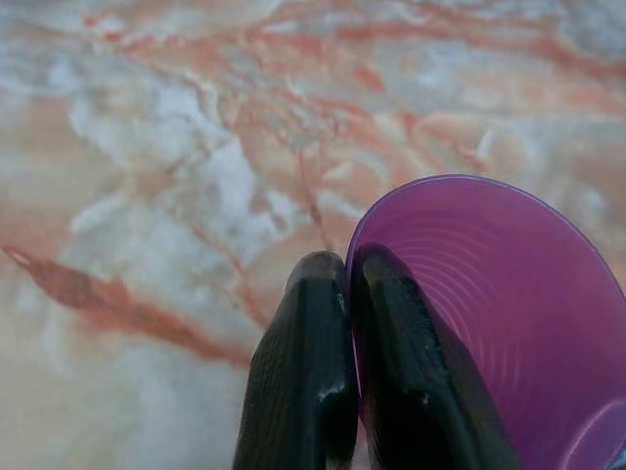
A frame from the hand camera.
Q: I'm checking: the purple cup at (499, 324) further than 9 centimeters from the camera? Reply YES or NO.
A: YES
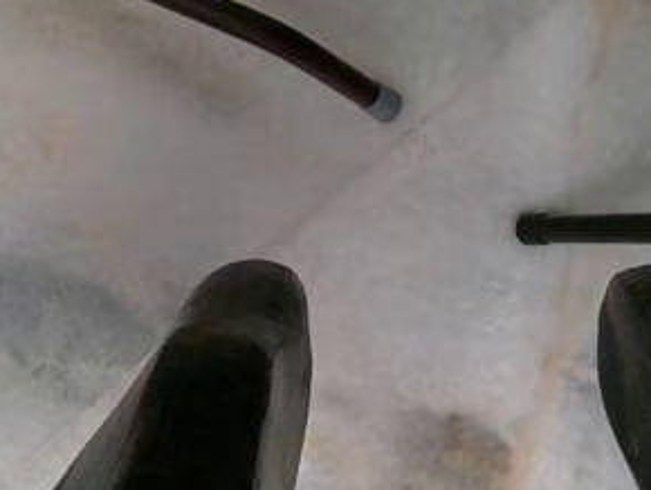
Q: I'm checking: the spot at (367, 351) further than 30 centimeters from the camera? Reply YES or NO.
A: YES
